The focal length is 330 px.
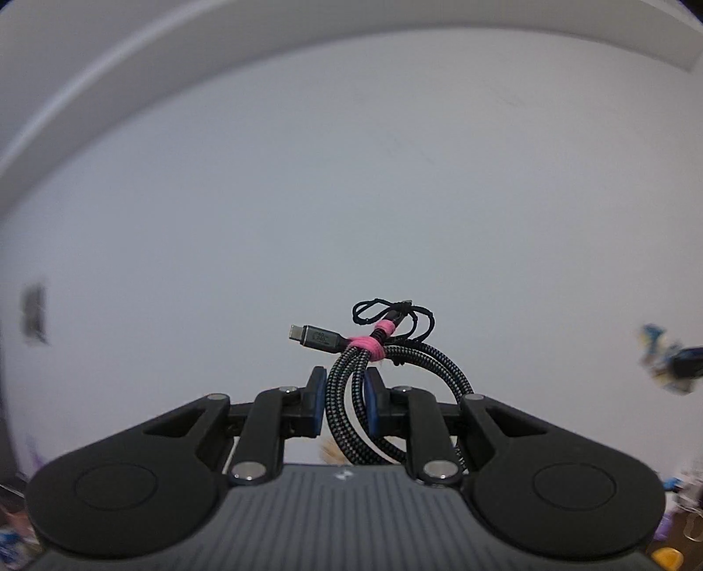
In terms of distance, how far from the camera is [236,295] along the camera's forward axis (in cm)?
90.5

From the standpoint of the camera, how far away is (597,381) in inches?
27.10

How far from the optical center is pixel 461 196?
0.815 m

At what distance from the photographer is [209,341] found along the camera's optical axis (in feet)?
2.972

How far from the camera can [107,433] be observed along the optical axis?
0.961 meters

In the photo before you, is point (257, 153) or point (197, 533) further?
point (257, 153)

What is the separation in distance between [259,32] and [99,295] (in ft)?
3.838

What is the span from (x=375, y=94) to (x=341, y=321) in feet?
2.316

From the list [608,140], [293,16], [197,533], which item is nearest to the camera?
[197,533]

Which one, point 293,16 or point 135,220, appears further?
point 135,220

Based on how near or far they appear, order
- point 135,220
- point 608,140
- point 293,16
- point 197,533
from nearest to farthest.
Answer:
point 197,533 → point 608,140 → point 293,16 → point 135,220

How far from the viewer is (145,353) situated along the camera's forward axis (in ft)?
3.117

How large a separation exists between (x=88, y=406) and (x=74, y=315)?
39.4 centimetres

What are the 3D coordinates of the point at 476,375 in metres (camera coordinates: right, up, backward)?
(0.324, -0.203, -0.761)

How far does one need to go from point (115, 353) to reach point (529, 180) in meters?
1.480

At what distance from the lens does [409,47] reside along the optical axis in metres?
0.887

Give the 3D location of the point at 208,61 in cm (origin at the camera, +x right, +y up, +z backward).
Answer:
(-54.4, 91.3, -96.2)

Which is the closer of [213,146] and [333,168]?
[333,168]

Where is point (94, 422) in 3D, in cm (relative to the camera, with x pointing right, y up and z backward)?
(-104.4, -53.1, -98.0)

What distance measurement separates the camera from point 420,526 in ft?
0.144

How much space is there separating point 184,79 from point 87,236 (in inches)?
30.77

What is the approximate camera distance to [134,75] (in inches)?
35.78

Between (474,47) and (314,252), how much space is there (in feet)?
3.038
